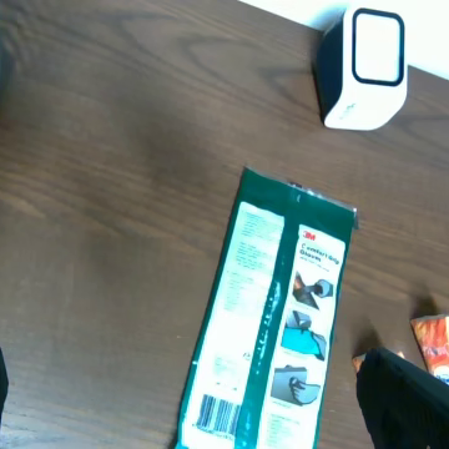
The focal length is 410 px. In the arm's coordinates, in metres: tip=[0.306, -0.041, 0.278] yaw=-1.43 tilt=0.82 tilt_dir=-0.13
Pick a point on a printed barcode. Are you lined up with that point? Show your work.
Printed barcode: at (213, 413)
Where the gripper would land if lowered straight down: (89, 363)
Gap right in the picture ≈ 0.112 m
Gap up in the picture ≈ -0.042 m
Picture right, in the arm's axes = (cos(yaw), sin(yaw)) = (cos(-1.43), sin(-1.43)) = (0.140, -0.990)
Picture up, in the arm's axes = (-sin(yaw), cos(yaw)) = (0.990, 0.140)
Move = gap right × picture right + gap up × picture up = 0.112 × (0.140, -0.990) + (-0.042) × (0.990, 0.140) = (-0.026, -0.117) m
New position = tip + move = (0.306, -0.041) + (-0.026, -0.117) = (0.280, -0.158) m
Length of the move = √((-0.026)² + (-0.117)²) = 0.120 m
Lined up (within 0.02 m)? 0.120 ≥ 0.02, so no
